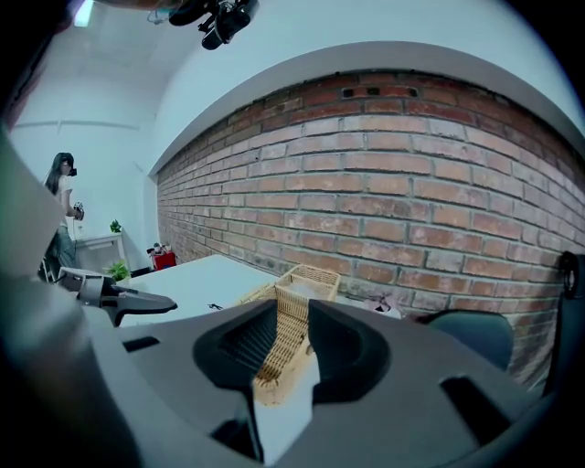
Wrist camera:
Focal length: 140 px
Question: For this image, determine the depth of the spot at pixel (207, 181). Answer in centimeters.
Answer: That's 65.6 centimeters.

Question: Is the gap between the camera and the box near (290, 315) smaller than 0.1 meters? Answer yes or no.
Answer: no

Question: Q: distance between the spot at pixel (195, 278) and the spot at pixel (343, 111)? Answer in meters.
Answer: That's roughly 0.714 meters.

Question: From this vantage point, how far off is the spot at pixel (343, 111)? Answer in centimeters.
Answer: 30.9 centimeters, roughly.

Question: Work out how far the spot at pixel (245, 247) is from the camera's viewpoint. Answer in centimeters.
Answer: Looks like 55.3 centimeters.

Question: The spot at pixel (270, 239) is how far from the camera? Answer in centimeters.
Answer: 48.4 centimeters or so.

